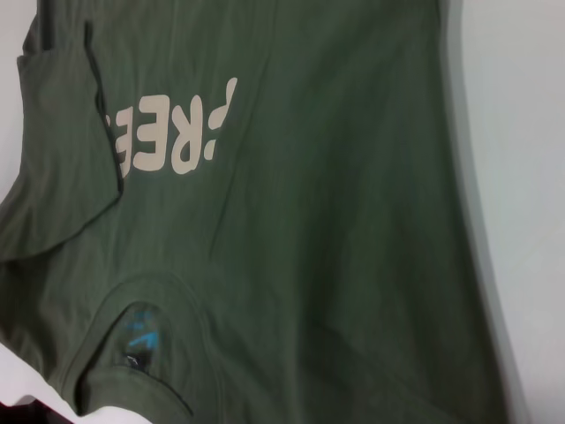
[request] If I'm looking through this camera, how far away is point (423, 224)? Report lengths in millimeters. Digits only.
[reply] 227
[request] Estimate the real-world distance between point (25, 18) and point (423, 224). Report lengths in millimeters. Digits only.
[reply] 554
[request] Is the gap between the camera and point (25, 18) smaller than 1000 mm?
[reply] Yes
